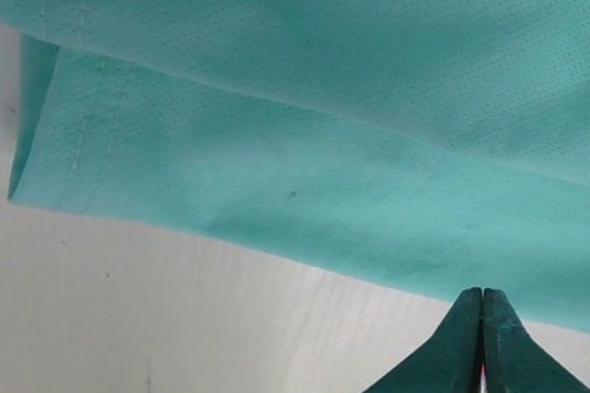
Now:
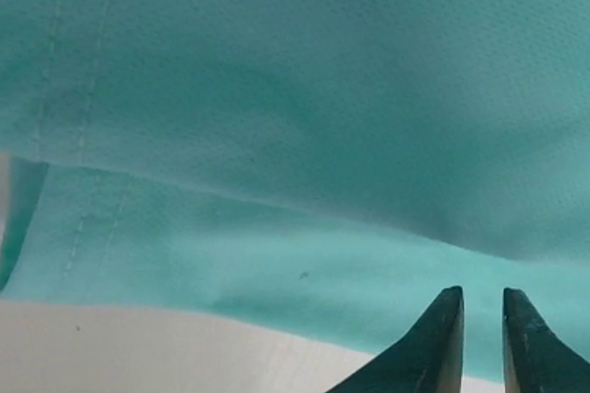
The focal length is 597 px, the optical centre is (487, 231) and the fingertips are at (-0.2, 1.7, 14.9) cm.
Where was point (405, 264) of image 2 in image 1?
[386, 181]
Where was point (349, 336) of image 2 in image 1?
[336, 259]
